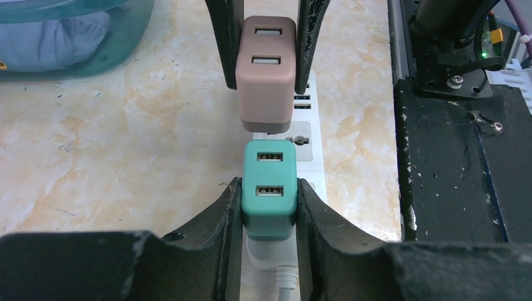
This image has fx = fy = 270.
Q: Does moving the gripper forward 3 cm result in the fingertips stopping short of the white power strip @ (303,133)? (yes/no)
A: Yes.
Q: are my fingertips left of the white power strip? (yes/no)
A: Yes.
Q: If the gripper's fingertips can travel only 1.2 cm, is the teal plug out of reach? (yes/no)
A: Yes.
